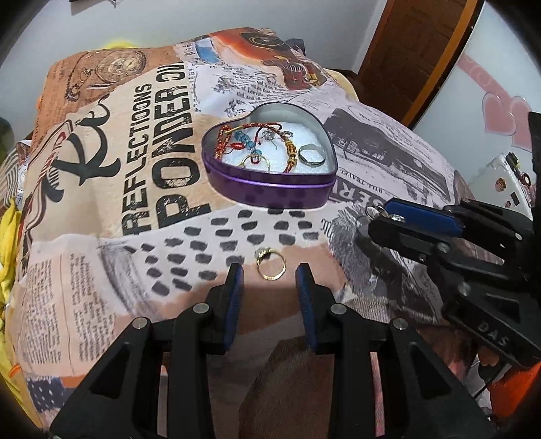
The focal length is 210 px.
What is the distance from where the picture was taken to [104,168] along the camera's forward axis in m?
0.144

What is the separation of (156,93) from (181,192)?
0.516ft

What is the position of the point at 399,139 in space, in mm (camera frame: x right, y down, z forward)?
(166, -102, 218)

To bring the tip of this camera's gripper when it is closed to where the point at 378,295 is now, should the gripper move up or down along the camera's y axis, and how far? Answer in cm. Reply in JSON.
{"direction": "down", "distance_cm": 1.9}

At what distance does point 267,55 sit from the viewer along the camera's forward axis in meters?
0.436

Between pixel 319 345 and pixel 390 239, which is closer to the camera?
pixel 319 345

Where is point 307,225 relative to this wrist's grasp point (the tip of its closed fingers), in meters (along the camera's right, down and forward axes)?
(0.025, -0.030, 0.014)

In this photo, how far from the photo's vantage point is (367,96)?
62.49 inches

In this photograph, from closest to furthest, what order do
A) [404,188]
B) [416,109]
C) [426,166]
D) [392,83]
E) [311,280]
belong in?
[311,280] < [404,188] < [426,166] < [416,109] < [392,83]

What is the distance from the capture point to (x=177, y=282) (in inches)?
4.40

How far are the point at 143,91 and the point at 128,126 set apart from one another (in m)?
0.068

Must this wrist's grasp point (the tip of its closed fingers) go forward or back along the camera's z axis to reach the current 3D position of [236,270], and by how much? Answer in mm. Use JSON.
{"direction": "back", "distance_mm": 20}

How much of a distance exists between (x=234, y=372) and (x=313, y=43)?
195.4cm

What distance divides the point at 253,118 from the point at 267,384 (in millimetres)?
192

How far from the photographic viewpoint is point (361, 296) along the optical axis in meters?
0.123

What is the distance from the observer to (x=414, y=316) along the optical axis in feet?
0.368

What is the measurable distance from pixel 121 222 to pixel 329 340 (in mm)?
151

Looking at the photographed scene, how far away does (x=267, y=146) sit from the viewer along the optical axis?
15.6cm

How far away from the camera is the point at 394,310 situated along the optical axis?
0.117 meters

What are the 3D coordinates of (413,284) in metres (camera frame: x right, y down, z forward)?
(0.109, 0.051, 0.127)

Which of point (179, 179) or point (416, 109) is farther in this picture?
point (416, 109)

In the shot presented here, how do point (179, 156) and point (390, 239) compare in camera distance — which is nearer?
point (390, 239)

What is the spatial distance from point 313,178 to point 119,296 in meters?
0.142

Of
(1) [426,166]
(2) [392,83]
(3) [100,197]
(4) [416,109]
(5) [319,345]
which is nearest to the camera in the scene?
(5) [319,345]

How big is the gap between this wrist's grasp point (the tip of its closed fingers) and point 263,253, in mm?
13

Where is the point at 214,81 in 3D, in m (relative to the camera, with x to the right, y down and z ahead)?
(-0.073, -0.174, 0.218)

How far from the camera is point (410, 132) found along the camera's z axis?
24.3 centimetres
